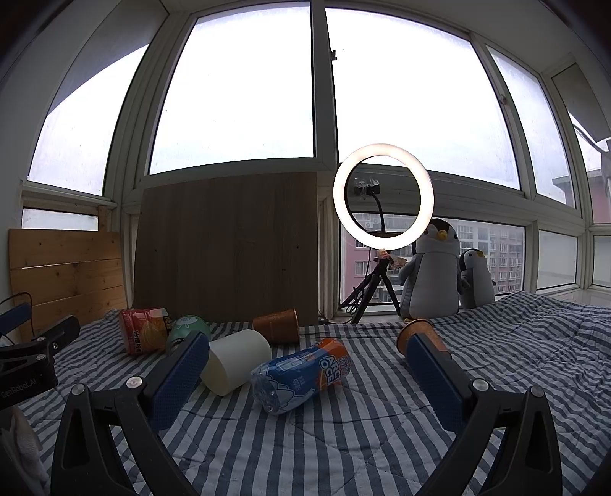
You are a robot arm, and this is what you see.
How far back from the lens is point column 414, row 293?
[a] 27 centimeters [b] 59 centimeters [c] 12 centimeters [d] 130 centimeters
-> [b]
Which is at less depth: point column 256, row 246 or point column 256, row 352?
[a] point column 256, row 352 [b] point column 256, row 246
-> [a]
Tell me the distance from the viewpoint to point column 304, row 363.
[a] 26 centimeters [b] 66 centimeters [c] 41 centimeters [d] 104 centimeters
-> [a]
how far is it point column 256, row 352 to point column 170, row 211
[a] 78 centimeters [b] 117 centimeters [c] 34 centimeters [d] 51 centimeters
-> [d]
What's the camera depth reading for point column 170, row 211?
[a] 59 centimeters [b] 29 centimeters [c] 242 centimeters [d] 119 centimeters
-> [a]
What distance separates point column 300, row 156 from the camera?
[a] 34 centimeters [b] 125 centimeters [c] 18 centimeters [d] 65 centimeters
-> [d]
